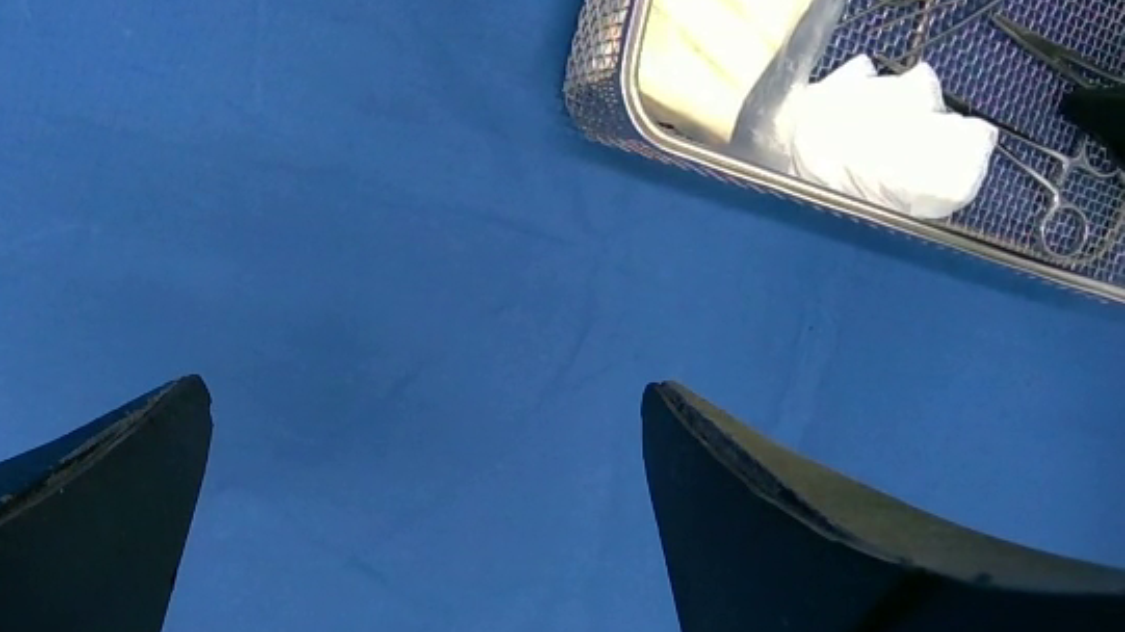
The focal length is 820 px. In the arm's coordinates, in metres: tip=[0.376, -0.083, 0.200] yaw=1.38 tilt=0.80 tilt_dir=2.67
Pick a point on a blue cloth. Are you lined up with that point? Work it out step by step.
Blue cloth: at (179, 84)
Going straight down, the gripper lands at: (323, 288)
Offset right in the image: about -0.051 m
Offset up in the image: about 0.076 m
Image right, in the arm's axes = (cos(yaw), sin(yaw)) = (cos(1.38), sin(1.38)) = (0.190, 0.982)
Image up, in the arm's axes = (-sin(yaw), cos(yaw)) = (-0.982, 0.190)
Move = offset right * image right + offset up * image up = -0.051 * (0.190, 0.982) + 0.076 * (-0.982, 0.190) = (-0.084, -0.036) m
New position = tip + move = (0.376, -0.083) + (-0.084, -0.036) = (0.292, -0.119) m
Distance to move = sqrt((-0.084)^2 + (-0.036)^2) = 0.091 m
Lined up (within 0.02 m)? 0.091 >= 0.02, so no
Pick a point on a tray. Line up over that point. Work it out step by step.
Tray: at (984, 65)
Going straight down, the gripper lands at: (323, 288)
Offset right in the image: about 0.311 m
Offset up in the image: about 0.100 m
Image right, in the arm's axes = (cos(yaw), sin(yaw)) = (cos(1.38), sin(1.38)) = (0.190, 0.982)
Image up, in the arm's axes = (-sin(yaw), cos(yaw)) = (-0.982, 0.190)
Move = offset right * image right + offset up * image up = 0.311 * (0.190, 0.982) + 0.100 * (-0.982, 0.190) = (-0.039, 0.324) m
New position = tip + move = (0.376, -0.083) + (-0.039, 0.324) = (0.337, 0.241) m
Distance to move = sqrt((-0.039)^2 + 0.324^2) = 0.326 m
Lined up before moving (within 0.02 m)? 0.326 >= 0.02, so no
